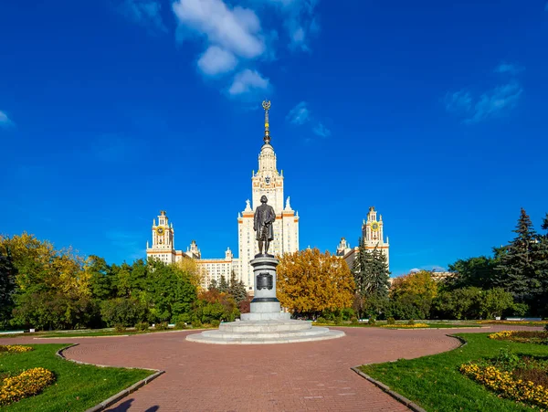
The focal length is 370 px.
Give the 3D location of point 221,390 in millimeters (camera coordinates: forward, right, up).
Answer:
(8320, -1175, -4127)

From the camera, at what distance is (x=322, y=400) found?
7434 millimetres

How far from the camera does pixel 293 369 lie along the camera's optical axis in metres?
10.4

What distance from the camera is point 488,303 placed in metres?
34.6

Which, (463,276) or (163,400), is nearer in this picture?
(163,400)

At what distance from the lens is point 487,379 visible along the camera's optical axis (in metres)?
8.19

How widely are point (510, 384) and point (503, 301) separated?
3171 centimetres

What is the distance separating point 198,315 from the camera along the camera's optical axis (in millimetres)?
35750

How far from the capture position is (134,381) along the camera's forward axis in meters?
9.02

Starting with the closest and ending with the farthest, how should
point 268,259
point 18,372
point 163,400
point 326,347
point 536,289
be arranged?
point 163,400
point 18,372
point 326,347
point 268,259
point 536,289

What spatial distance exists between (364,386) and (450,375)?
2.20 m

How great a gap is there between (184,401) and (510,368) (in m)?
7.77

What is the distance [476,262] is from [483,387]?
1957 inches

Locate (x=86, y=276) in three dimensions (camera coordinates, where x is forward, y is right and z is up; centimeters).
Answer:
(4044, -2041, -765)

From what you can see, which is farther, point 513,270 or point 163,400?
point 513,270

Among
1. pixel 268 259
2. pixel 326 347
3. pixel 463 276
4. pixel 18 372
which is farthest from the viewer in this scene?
pixel 463 276

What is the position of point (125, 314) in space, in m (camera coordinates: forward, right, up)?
(32.56, -12.99, -9.52)

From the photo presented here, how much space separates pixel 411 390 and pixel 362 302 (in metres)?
41.1

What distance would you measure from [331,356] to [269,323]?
21.0ft

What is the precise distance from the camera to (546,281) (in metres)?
30.4

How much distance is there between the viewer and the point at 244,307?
60750 millimetres

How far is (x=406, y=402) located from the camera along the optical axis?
23.0 feet

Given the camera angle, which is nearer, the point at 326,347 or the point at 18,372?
the point at 18,372
